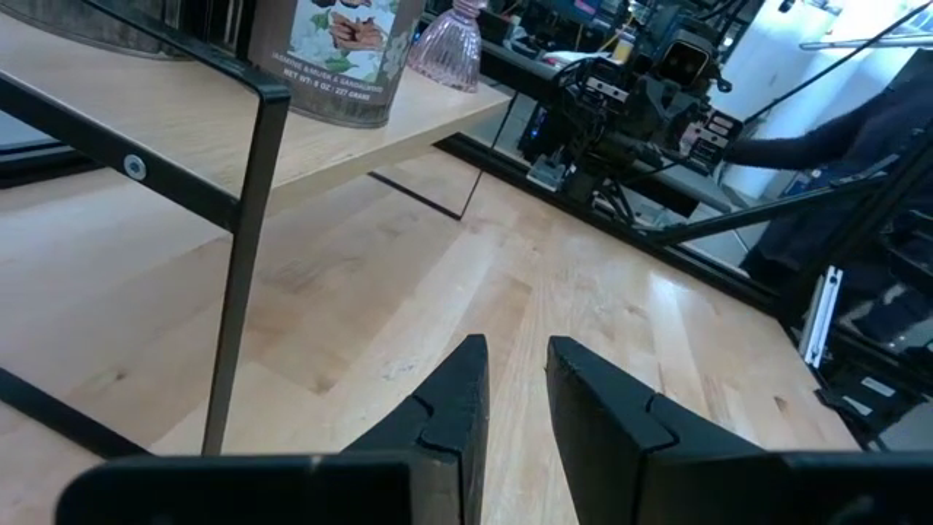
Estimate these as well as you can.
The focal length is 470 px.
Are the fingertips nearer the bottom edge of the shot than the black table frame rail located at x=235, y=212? yes
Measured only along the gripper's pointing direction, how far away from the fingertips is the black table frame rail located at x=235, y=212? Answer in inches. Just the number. 1.3
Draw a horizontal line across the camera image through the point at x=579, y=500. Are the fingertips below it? no
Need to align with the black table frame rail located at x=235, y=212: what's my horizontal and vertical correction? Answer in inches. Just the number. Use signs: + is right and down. [-3.0, -1.0]
